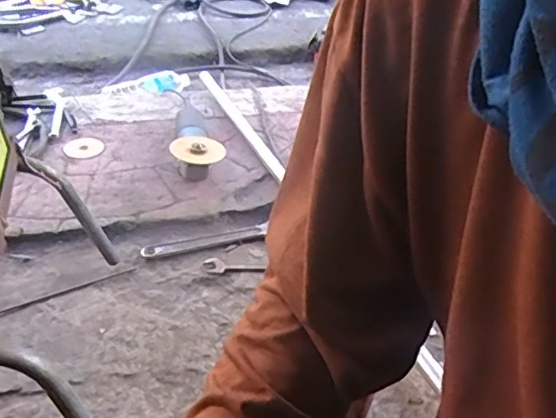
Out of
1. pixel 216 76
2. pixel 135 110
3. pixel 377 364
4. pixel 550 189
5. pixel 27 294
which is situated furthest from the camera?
pixel 216 76

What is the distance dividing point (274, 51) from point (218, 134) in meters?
0.84

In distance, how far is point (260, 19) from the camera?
6.963 feet

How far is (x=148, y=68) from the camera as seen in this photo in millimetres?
1774

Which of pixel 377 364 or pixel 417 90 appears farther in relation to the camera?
pixel 377 364

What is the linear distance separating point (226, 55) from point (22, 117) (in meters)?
0.83

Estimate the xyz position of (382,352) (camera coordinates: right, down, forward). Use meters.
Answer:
(0.067, 0.092, 0.365)

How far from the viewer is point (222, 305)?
2.827 ft

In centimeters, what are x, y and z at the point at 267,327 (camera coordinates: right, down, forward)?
(-0.7, 7.5, 36.1)

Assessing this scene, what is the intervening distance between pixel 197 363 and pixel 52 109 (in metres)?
0.74

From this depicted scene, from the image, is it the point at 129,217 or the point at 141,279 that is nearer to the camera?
the point at 141,279

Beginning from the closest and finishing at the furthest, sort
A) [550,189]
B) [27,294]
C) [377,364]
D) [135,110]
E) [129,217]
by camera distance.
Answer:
[550,189]
[377,364]
[27,294]
[129,217]
[135,110]

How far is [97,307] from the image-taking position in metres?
0.84

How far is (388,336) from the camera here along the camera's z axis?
0.36 m

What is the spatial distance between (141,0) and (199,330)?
1.69 metres

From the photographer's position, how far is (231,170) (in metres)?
1.12

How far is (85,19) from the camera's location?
6.391 ft

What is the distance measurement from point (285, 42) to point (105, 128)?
3.195ft

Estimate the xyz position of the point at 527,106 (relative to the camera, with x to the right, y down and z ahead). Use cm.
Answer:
(7.6, -3.1, 17.3)

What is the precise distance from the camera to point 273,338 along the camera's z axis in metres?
0.35

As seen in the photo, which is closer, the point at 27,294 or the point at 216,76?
the point at 27,294

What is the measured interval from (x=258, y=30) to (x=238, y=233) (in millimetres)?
1270

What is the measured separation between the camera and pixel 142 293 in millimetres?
879
